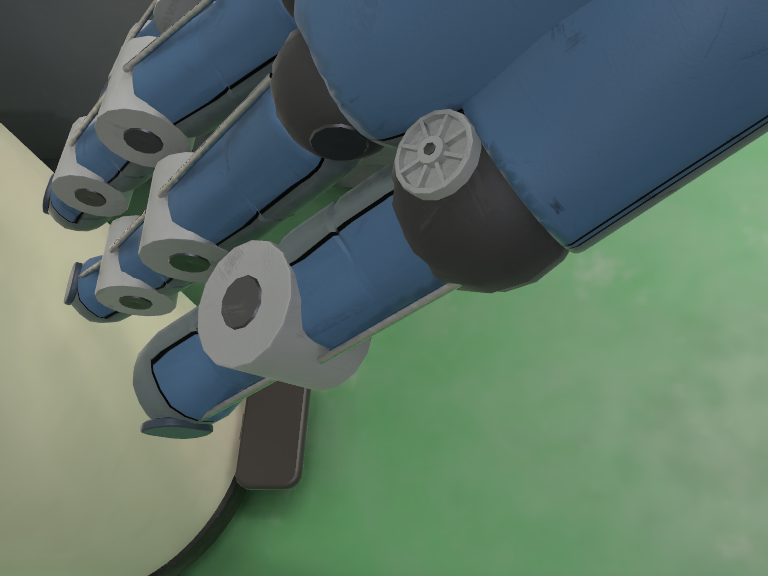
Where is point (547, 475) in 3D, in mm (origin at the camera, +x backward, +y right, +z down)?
(-501, 116, 133)

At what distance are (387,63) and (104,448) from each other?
340 mm

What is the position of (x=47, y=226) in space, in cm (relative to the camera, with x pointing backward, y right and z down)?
(-35.2, -16.7, -3.1)

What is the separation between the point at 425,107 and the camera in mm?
128

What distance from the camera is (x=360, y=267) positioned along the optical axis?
143 millimetres

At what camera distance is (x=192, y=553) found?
1.707 ft

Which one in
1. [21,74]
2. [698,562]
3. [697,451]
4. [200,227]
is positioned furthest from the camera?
[21,74]

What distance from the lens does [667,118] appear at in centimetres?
11.1

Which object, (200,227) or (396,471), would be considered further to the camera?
(396,471)

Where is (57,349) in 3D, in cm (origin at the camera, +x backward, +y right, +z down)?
(-35.0, -16.1, 3.0)

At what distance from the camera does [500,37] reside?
115mm

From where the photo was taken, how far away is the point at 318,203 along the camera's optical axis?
66.5cm

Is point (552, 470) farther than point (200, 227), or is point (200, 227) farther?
point (552, 470)

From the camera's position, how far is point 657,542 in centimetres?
46.4

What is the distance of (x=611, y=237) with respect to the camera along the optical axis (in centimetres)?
57.5

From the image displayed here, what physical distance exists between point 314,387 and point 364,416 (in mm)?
395

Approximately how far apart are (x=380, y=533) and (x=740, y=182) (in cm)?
39.4

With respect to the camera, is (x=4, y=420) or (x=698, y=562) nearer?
(x=4, y=420)

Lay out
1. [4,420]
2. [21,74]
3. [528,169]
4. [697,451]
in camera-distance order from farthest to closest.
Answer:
1. [21,74]
2. [697,451]
3. [4,420]
4. [528,169]

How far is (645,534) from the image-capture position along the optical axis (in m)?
0.468

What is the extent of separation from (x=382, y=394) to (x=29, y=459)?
0.271 meters

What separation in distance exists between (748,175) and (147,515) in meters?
0.517

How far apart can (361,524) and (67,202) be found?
35.0 cm
